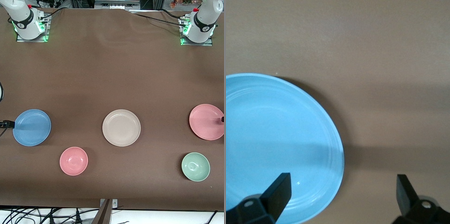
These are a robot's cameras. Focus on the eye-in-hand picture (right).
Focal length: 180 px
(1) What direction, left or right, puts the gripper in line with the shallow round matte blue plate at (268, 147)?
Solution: left
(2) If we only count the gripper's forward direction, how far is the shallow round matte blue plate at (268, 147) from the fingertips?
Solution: 0.069 meters
